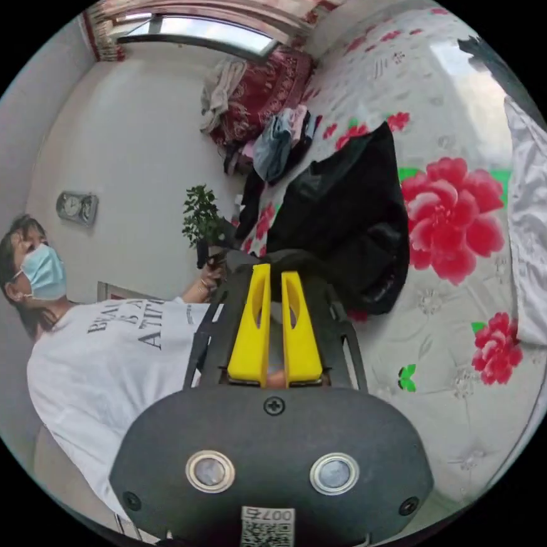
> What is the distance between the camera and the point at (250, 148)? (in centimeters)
Roughly 138.3cm.
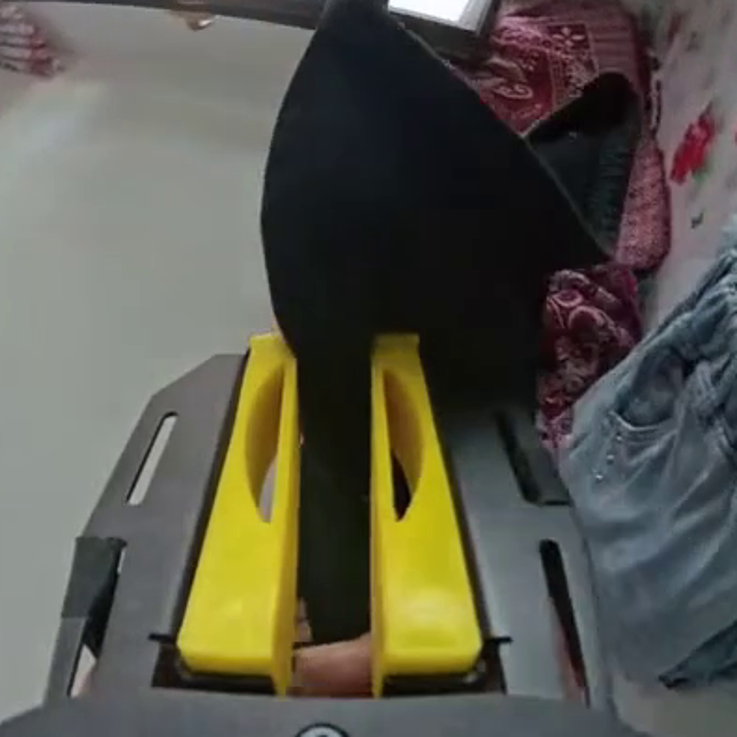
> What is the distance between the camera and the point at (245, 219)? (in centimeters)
Roughly 178.5cm.
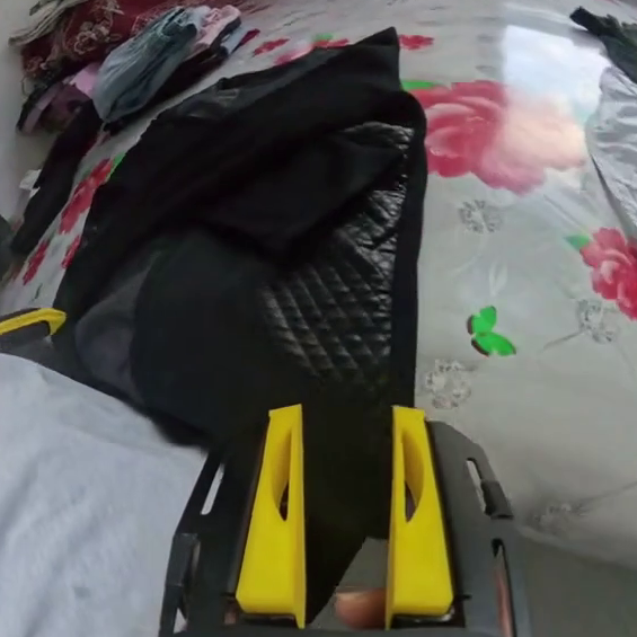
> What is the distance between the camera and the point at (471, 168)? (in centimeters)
Roughly 34.3cm.
